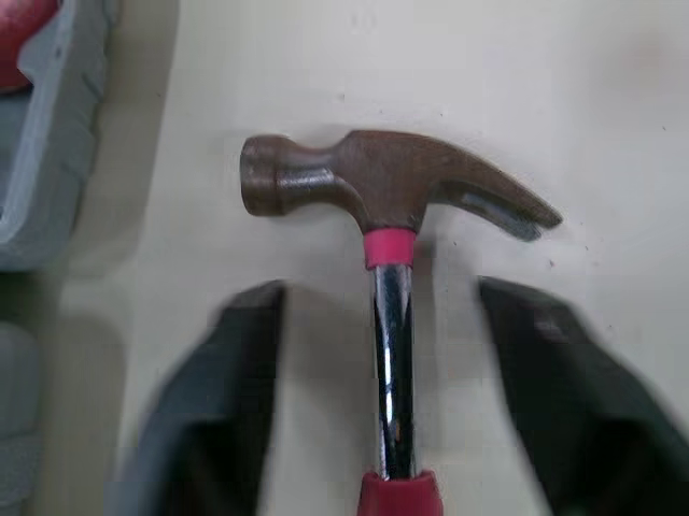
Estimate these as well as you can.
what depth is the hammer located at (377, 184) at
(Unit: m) Around 0.098 m.
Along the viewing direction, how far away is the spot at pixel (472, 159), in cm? Around 10.3 cm.
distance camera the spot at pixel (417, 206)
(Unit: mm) Around 99 mm.
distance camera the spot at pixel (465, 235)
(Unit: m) Around 0.106 m.
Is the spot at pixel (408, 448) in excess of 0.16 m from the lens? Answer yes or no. No.
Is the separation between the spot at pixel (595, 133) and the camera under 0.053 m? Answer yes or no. No.
